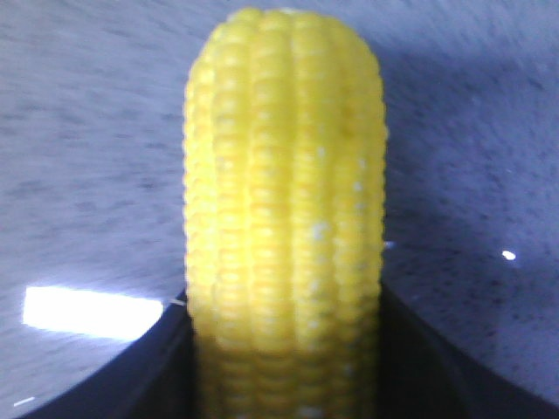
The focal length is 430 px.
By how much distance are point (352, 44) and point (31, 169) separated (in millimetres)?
137

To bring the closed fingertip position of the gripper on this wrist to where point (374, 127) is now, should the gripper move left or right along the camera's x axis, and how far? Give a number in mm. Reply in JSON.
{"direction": "right", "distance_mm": 18}

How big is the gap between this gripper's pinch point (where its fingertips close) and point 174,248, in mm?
67

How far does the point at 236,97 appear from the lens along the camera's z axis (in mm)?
86

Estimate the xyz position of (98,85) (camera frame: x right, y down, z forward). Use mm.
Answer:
(-70, -45, 169)

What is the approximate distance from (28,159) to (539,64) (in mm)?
201

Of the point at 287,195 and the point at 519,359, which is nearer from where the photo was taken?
the point at 287,195

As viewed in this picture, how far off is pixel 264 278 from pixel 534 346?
0.134 meters

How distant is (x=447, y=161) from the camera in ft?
0.547

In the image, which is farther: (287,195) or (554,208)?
(554,208)

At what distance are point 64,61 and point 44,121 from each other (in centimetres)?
2.5

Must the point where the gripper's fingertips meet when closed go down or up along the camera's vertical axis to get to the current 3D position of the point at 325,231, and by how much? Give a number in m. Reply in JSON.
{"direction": "up", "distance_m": 0.025}

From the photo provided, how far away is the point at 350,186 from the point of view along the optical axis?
0.290ft

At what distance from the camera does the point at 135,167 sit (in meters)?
0.168

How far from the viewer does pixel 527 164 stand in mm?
167

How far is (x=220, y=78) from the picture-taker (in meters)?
0.089

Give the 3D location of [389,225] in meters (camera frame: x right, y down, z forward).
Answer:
(0.043, 0.010, 0.166)

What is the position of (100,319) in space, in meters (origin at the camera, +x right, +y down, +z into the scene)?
(-0.068, 0.046, 0.166)

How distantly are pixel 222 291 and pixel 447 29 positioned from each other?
0.140 metres

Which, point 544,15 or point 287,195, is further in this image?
point 544,15

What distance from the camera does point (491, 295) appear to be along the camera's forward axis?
0.542 ft

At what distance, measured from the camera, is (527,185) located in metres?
0.166

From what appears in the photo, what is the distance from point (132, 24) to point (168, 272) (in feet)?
0.320

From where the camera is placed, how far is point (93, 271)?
0.547 ft

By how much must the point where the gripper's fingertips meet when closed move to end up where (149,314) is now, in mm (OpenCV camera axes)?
(-52, 12, 50)
